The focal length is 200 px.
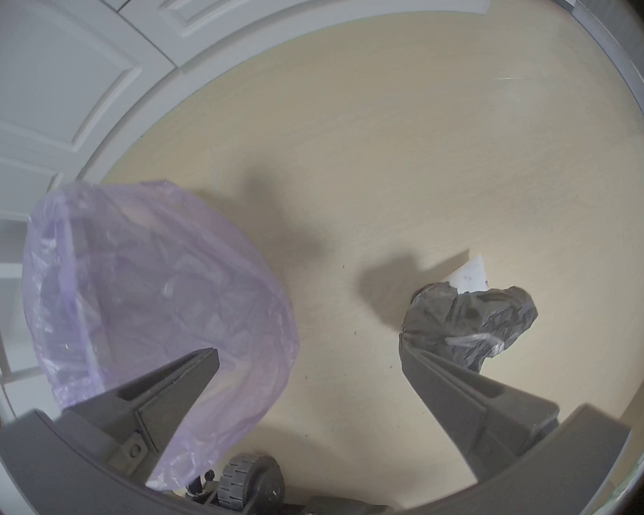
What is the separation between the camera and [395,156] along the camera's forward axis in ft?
0.863

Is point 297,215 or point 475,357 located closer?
point 475,357

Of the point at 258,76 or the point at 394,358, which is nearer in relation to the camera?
the point at 394,358

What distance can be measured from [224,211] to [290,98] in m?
0.231

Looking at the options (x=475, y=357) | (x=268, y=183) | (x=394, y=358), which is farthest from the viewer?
(x=268, y=183)

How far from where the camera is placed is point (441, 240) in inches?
9.99

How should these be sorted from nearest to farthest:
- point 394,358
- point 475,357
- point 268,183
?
point 475,357 < point 394,358 < point 268,183

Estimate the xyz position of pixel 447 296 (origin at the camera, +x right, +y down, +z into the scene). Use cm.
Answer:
(11.0, 3.4, 15.9)

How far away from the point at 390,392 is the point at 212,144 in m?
0.519

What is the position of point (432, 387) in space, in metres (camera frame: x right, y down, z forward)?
(0.044, 0.051, 0.066)

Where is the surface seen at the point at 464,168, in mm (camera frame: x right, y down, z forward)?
(213, -130, 246)

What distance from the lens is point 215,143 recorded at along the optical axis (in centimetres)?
31.1

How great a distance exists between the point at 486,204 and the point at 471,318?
0.219 m

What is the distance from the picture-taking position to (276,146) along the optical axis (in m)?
0.291

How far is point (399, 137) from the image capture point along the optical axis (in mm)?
262

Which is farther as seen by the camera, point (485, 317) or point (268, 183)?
point (268, 183)

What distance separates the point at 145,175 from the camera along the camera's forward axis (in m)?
0.344

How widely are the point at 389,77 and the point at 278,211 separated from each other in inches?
11.91

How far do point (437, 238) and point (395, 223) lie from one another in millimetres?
61

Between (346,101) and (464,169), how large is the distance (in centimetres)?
21.1

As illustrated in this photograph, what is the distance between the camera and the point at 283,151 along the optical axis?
0.949 ft

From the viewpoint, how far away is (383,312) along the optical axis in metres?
0.265

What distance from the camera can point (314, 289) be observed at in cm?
28.1
